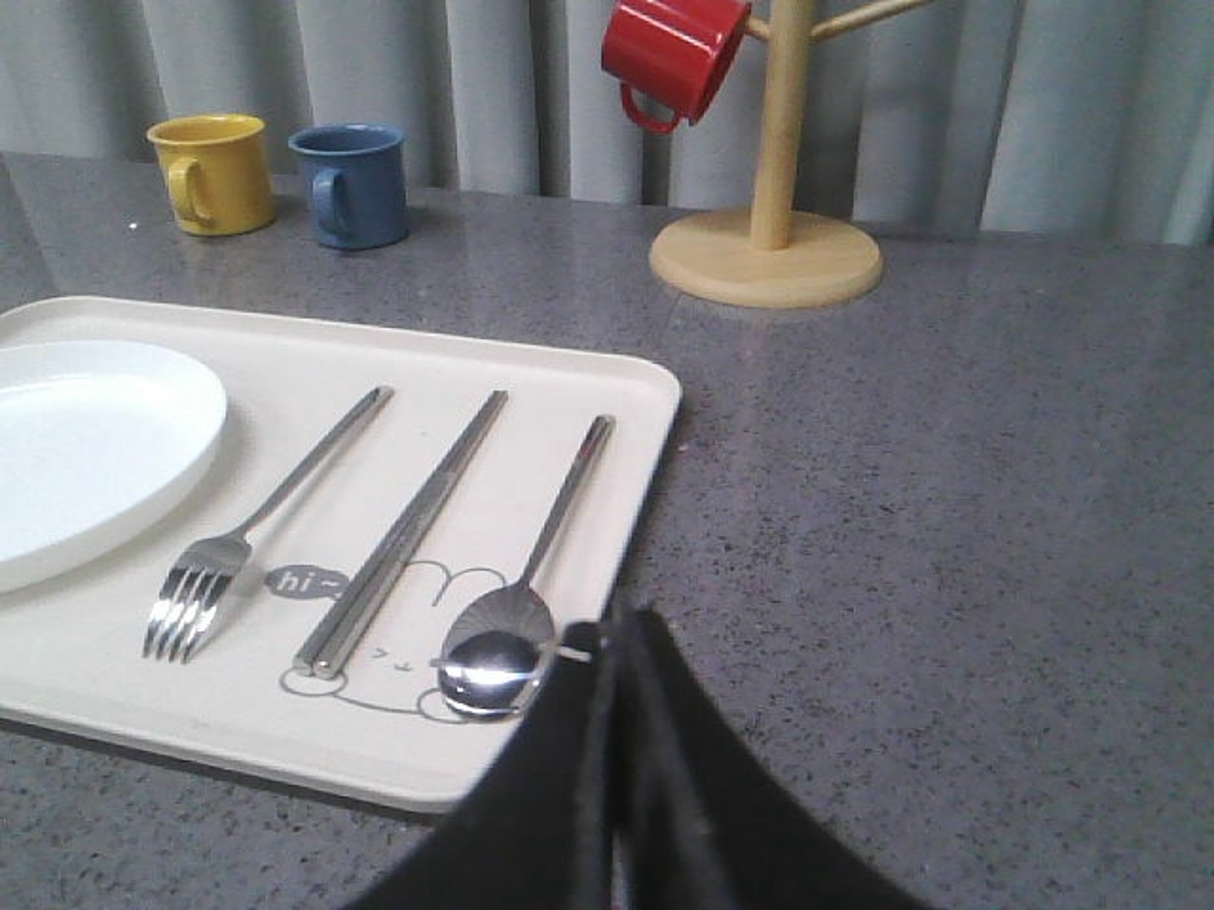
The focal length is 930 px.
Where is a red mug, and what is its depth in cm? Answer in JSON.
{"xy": [668, 48], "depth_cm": 52.9}
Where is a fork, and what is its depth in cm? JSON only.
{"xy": [203, 569], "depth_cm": 32.9}
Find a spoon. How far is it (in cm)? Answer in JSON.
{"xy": [496, 639], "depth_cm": 30.6}
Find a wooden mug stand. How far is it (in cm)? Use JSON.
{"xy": [772, 256], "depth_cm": 59.3}
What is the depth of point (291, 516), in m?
0.377
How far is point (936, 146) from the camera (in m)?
0.661
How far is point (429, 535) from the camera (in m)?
0.368
